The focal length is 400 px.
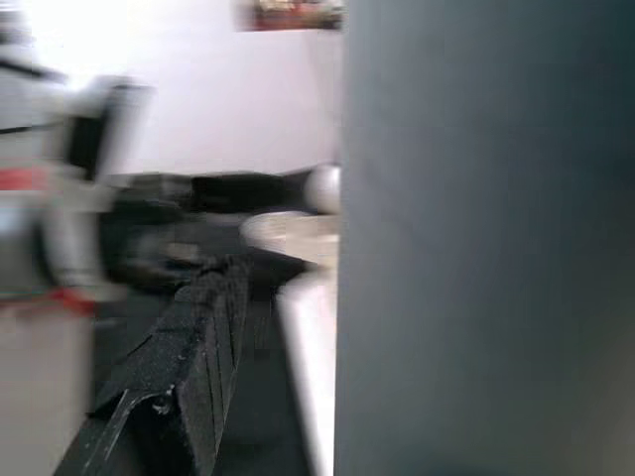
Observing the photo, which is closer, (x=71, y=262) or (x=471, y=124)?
(x=471, y=124)

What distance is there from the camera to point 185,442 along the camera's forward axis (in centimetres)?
6.5

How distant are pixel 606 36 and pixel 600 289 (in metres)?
0.047

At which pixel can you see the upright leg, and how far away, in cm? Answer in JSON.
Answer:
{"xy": [477, 239], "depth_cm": 6.5}

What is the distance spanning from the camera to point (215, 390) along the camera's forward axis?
0.253 feet

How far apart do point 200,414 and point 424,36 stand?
9.8cm

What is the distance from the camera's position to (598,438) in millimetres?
65

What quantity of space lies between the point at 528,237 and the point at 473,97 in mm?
44

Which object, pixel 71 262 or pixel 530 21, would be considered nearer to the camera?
pixel 530 21

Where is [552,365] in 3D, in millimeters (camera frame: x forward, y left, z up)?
(59, -34, -19)

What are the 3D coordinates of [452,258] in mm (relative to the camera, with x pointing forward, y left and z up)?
(68, -23, -4)

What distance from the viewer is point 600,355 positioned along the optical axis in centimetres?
7.8

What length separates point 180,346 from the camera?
2.74 inches

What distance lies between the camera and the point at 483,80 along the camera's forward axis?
0.089m

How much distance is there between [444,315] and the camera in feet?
0.226

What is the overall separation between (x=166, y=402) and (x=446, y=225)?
53mm

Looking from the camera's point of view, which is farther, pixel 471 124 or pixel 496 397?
pixel 471 124

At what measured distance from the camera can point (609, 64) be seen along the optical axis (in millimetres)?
74
